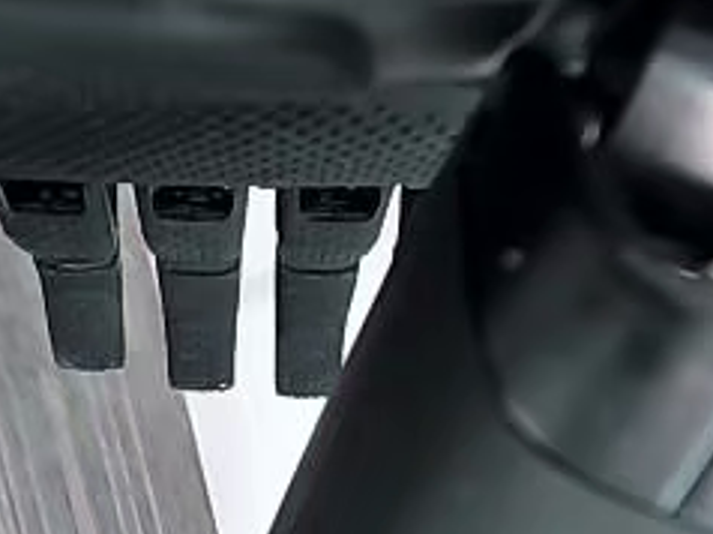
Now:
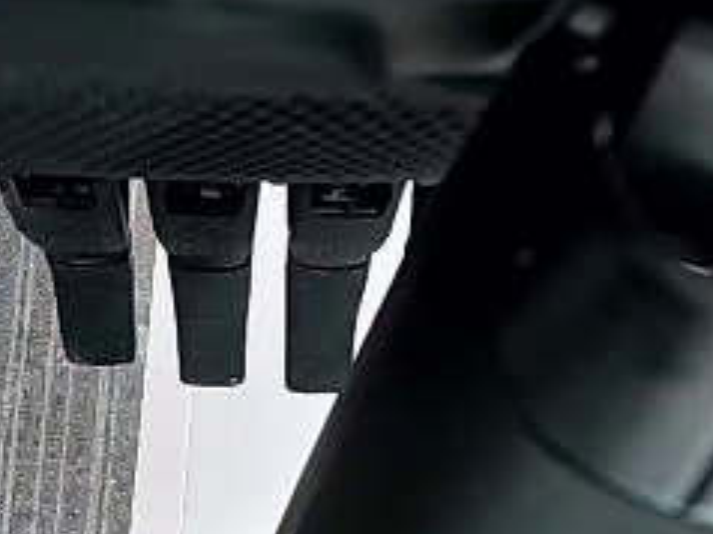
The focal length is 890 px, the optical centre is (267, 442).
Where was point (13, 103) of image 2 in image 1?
on the gripper
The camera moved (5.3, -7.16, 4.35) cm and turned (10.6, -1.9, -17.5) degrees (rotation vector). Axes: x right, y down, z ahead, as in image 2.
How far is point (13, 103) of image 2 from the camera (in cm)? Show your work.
In image 1: it moves with the camera, so can't triangulate
Estimated depth ≈ 7.6 cm
